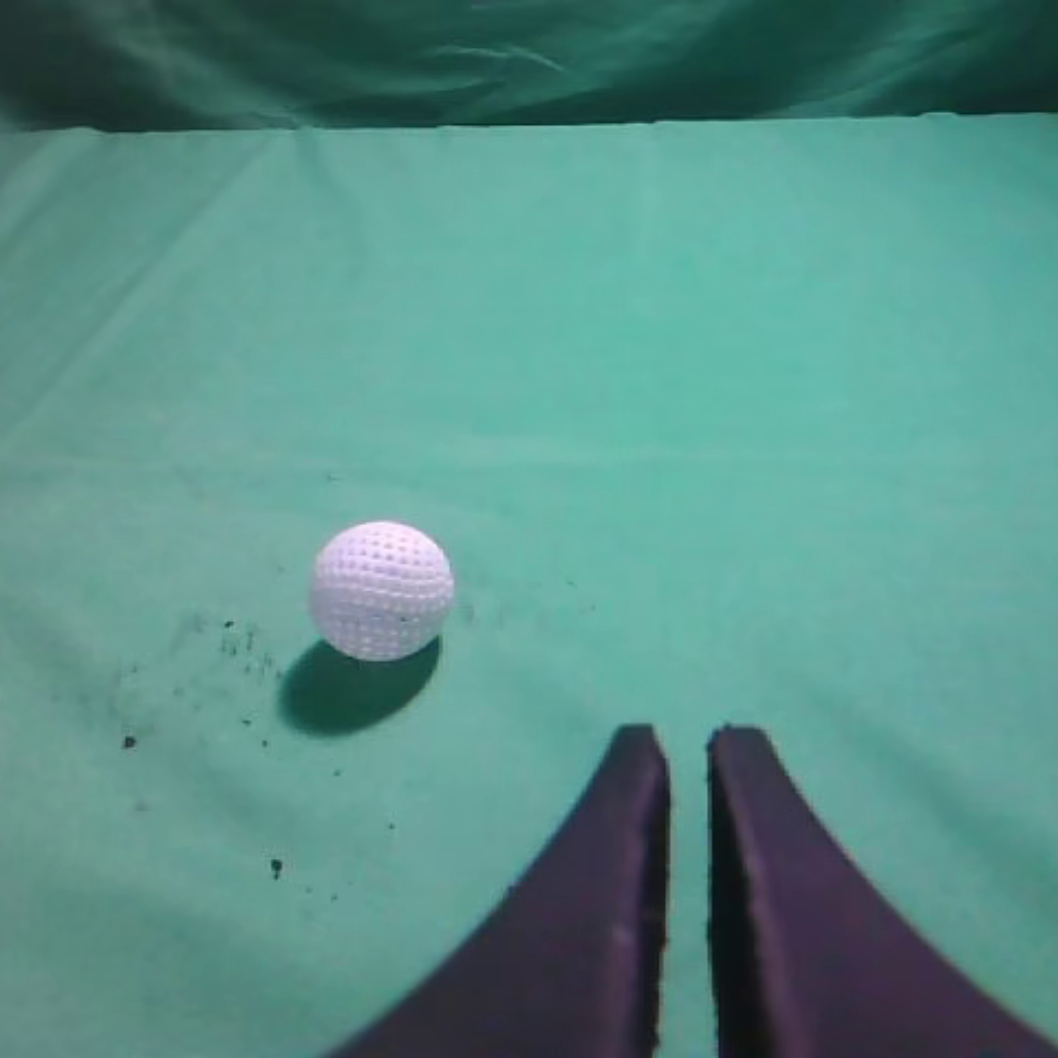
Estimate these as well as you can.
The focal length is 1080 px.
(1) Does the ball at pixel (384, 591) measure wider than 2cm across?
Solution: Yep
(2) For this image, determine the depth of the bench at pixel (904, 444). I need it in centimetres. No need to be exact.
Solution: 39cm
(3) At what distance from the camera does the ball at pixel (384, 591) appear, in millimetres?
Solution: 293mm
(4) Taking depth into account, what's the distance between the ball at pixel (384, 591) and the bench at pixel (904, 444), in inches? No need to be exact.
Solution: 8in
